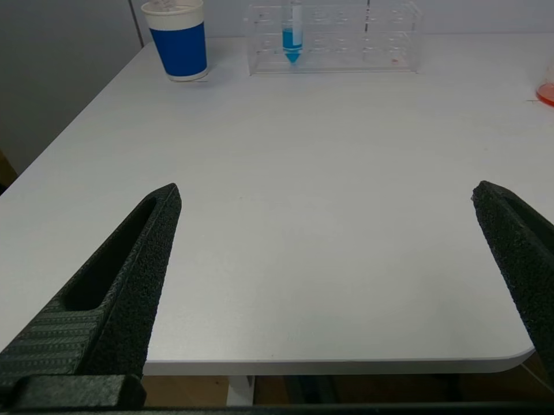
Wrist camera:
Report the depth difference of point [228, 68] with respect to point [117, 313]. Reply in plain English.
Point [228, 68] is 18.9 in farther back.

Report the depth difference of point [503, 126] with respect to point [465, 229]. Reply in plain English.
Point [503, 126] is 4.2 in farther back.

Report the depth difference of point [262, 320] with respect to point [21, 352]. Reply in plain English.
Point [262, 320] is 6.8 in farther back.

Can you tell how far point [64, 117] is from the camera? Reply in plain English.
Estimated at 34.6 in.

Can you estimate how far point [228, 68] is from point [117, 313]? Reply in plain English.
Roughly 21.1 in in a straight line.

